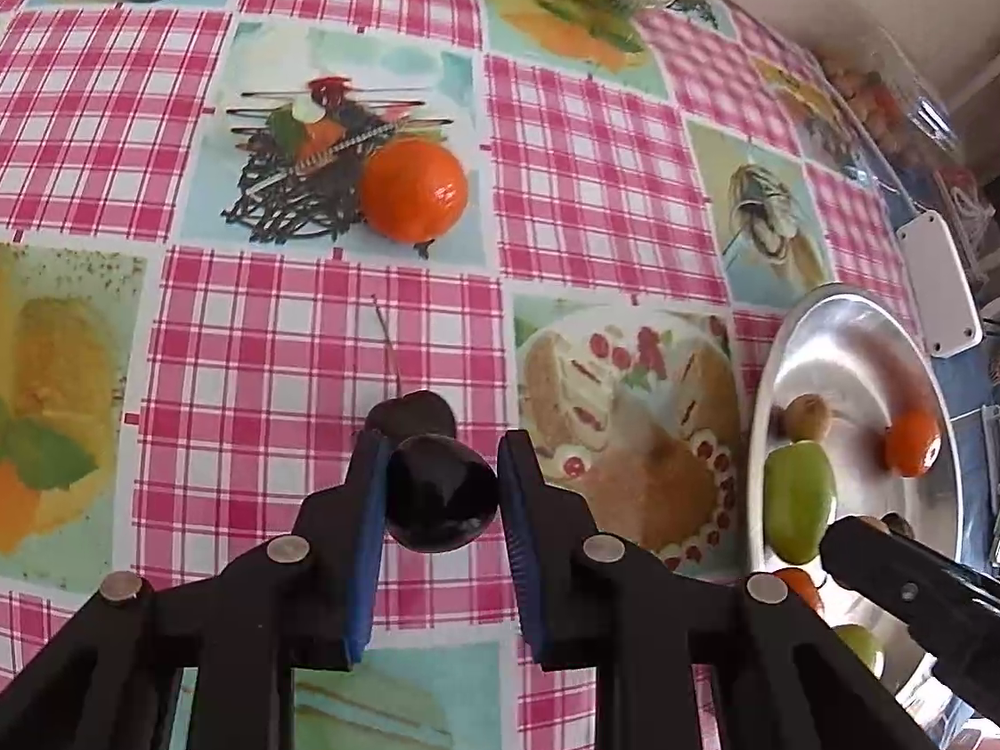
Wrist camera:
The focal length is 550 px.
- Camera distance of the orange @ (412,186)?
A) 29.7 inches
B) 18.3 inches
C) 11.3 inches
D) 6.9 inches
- D
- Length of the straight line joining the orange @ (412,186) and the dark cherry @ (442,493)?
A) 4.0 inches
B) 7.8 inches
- A
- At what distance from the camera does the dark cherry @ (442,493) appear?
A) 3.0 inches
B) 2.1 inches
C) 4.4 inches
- C
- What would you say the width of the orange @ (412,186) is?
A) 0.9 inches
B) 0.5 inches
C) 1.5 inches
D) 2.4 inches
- C
